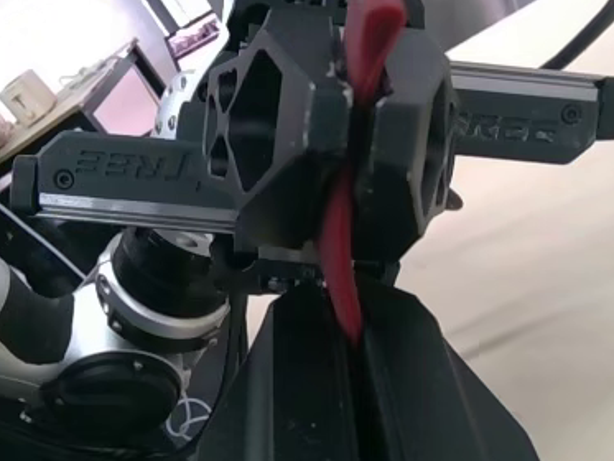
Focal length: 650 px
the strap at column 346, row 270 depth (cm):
8
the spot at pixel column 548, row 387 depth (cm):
29
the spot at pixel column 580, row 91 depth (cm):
13
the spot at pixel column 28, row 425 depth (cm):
31
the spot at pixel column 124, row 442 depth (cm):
33
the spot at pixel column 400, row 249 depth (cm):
8
